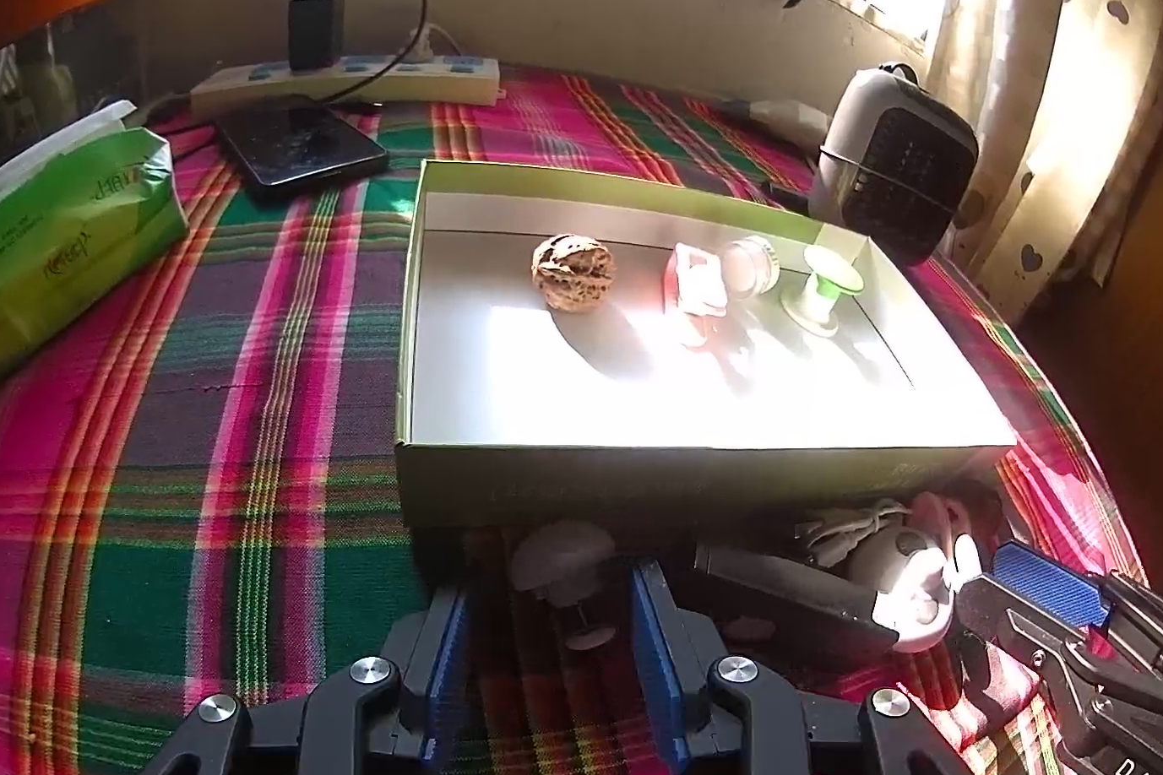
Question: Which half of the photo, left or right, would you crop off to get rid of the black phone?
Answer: left

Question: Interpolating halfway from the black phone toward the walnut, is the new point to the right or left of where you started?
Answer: right

